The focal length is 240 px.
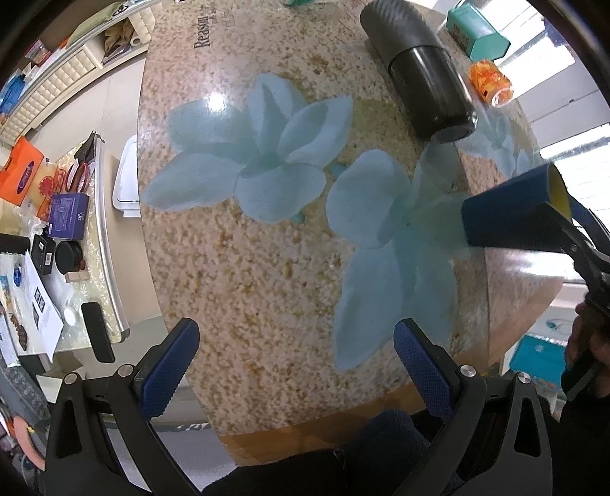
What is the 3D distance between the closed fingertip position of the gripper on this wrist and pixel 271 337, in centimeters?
6.2

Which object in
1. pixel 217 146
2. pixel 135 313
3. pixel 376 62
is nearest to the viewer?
pixel 217 146

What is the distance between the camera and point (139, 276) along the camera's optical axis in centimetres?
59.2

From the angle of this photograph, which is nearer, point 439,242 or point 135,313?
point 439,242

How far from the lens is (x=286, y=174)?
0.181 m

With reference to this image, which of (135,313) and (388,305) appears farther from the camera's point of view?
(135,313)

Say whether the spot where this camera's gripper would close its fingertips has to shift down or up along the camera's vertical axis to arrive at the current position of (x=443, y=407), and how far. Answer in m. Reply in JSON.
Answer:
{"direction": "down", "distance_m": 0.019}

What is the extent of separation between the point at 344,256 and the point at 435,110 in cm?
15.1

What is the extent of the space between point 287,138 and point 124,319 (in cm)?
59.3

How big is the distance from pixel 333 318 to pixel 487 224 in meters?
0.166

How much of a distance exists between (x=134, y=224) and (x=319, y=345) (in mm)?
682

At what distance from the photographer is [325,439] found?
0.597 feet

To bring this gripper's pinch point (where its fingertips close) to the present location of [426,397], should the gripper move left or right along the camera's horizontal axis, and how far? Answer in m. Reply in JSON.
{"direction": "right", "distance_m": 0.051}

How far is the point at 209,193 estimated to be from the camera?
0.568 feet

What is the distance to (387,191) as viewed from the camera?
191mm

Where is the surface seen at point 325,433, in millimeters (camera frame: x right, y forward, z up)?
(26, 182, -179)

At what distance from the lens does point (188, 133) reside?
17.1cm

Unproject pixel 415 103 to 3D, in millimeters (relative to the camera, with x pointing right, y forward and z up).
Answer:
(104, 160, 135)

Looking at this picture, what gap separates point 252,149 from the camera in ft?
0.582

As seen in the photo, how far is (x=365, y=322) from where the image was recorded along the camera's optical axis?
18.7 centimetres

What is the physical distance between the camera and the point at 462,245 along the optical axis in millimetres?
201

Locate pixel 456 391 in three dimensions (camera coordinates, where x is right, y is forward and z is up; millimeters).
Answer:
(52, 54, -45)

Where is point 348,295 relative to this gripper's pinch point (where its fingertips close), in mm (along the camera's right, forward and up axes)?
(39, 55, 1)

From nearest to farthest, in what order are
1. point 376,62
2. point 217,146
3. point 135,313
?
point 217,146 → point 376,62 → point 135,313

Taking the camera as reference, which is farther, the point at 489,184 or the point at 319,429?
the point at 489,184

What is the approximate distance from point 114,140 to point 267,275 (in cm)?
130.6

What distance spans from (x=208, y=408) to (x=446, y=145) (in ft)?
1.184
